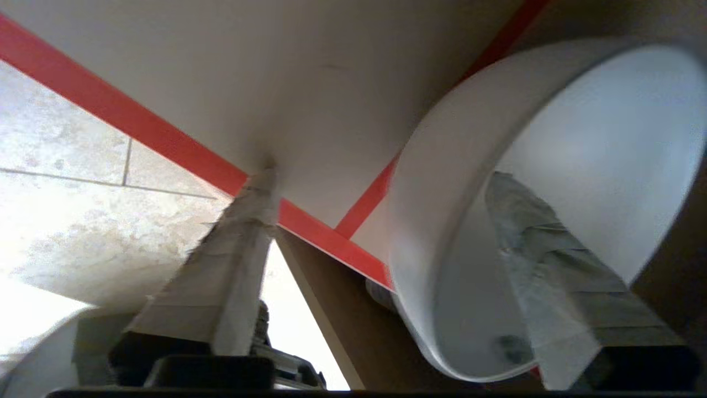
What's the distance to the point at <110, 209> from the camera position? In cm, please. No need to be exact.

57

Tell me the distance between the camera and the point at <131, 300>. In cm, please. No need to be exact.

66

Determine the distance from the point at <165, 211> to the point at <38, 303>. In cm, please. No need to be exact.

25

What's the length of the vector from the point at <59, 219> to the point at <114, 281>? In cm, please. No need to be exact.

14

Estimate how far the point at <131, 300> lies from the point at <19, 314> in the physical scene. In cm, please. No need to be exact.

16

